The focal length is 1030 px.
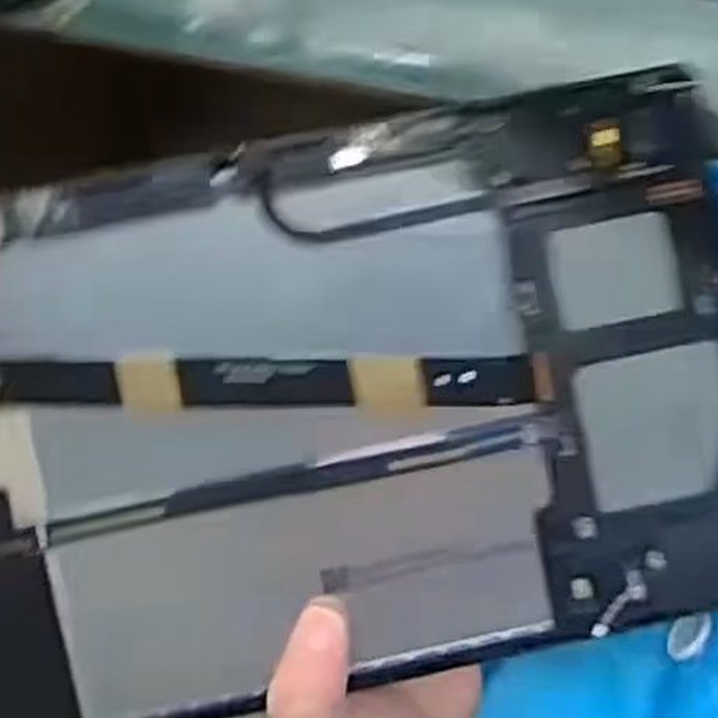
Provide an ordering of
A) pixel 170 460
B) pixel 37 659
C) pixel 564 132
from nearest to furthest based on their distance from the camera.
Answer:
pixel 564 132 → pixel 37 659 → pixel 170 460

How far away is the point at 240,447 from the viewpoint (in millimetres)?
390

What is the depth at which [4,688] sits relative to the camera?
29.5cm

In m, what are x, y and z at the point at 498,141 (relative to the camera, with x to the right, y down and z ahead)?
(0.037, -0.058, 0.269)

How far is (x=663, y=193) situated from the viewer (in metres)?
0.271

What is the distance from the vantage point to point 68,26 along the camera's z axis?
16.61 inches

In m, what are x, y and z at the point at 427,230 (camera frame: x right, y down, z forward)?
(0.019, -0.035, 0.275)

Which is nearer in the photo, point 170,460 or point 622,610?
point 622,610

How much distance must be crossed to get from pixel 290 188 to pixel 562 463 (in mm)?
105

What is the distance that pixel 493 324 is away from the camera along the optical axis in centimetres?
27.7

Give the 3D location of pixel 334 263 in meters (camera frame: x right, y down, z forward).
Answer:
(-0.006, -0.026, 0.277)

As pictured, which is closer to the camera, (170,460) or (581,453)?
(581,453)

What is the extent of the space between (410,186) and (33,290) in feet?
0.337

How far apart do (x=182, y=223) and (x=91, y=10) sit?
0.196 metres

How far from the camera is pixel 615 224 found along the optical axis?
27.4 cm

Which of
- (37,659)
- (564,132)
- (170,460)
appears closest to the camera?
(564,132)

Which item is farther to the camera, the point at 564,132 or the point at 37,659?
the point at 37,659

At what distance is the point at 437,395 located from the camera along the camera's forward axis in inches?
11.10

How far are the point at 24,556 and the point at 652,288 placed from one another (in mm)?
182

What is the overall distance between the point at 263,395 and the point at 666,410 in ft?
0.360

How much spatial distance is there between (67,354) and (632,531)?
16.0cm

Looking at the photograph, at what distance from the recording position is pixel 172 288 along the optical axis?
277mm

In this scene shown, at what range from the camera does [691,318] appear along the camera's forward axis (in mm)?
276
